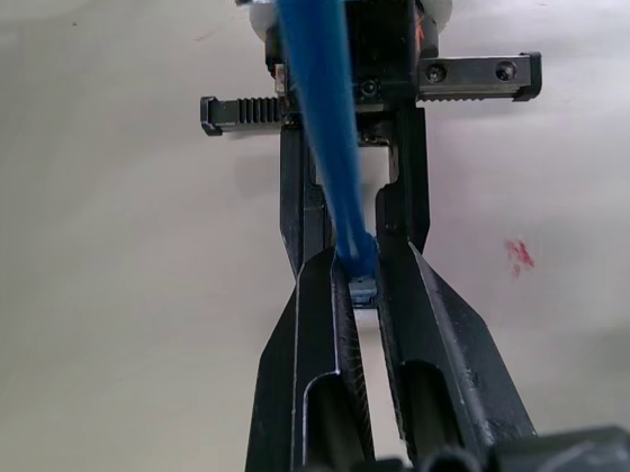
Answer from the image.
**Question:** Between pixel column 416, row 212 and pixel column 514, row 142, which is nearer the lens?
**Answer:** pixel column 416, row 212

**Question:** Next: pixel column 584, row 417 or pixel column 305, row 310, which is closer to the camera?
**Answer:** pixel column 305, row 310

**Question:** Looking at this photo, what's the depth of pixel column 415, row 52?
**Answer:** 12.8 centimeters

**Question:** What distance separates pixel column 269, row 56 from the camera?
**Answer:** 13.9 centimeters

